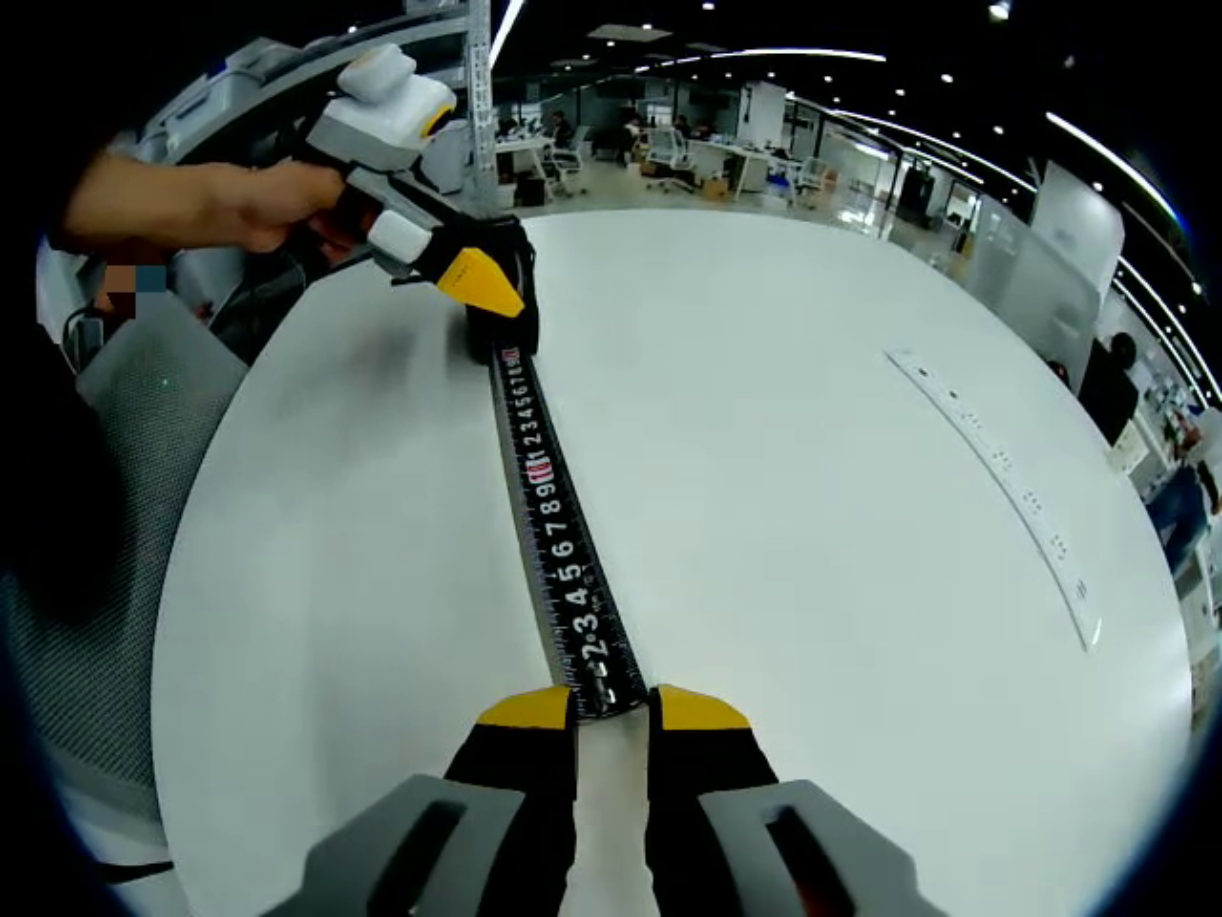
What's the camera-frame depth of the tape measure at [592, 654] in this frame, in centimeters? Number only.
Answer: 12
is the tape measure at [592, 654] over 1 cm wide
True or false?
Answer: True.
